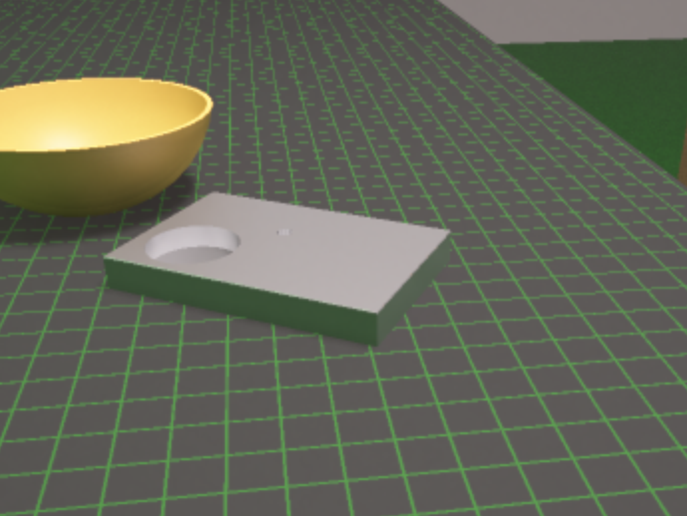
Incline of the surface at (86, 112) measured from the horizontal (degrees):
63
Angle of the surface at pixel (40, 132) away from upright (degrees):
35
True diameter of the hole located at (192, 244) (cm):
4.8
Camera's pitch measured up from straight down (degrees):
65
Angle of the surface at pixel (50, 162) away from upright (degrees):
14
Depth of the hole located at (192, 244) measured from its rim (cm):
1.2
